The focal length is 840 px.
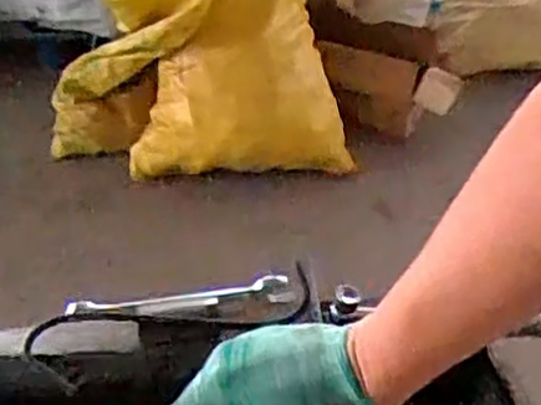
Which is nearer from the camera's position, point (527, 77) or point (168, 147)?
point (168, 147)

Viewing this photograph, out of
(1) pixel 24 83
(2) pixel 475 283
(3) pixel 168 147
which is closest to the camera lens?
(2) pixel 475 283

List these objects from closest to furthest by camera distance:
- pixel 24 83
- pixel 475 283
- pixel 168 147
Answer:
pixel 475 283 → pixel 168 147 → pixel 24 83

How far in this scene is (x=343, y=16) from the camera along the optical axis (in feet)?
6.44

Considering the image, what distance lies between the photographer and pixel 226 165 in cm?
181.4

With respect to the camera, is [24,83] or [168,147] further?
[24,83]

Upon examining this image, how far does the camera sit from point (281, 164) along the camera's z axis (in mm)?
1843

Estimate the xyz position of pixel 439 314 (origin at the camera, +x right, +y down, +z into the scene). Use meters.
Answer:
(0.087, 0.058, 0.446)

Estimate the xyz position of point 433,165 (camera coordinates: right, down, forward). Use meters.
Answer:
(0.383, -0.087, 2.004)

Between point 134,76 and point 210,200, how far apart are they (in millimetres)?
322

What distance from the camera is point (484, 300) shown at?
0.44 metres

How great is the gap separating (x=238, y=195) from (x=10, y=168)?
549 millimetres

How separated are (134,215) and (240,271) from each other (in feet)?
0.94

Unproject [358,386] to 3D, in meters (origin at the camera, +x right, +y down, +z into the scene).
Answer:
(0.048, 0.101, 0.475)

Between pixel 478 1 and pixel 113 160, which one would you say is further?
pixel 478 1

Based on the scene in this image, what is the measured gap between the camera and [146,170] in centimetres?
184.9

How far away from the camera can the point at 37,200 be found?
193.3 cm

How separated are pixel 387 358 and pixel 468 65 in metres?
1.73

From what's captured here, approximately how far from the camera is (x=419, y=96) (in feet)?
6.43

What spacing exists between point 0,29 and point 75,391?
1.58m

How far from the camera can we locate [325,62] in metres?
1.88

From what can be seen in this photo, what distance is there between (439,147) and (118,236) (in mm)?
778

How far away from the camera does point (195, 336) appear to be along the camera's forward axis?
1.989ft
